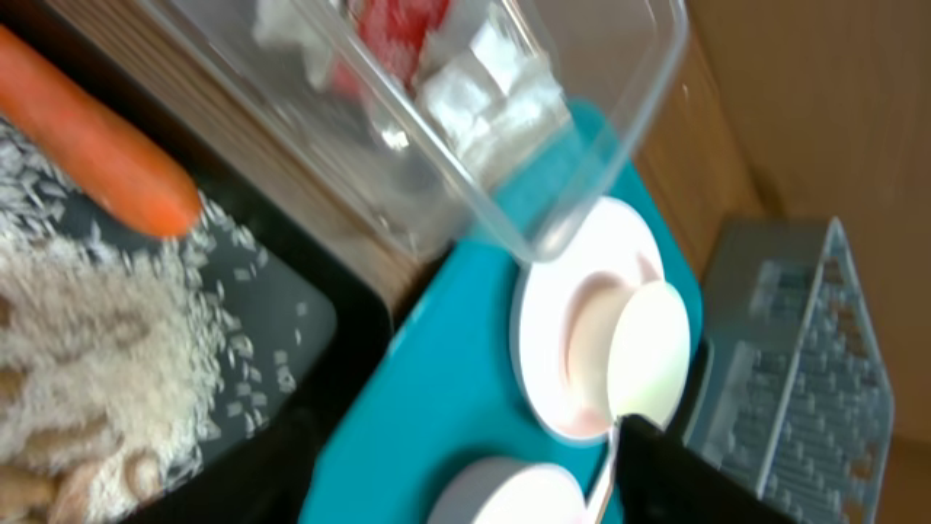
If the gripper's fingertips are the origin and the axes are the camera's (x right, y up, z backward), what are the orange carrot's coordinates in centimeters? (-12.1, 6.6, -7.1)
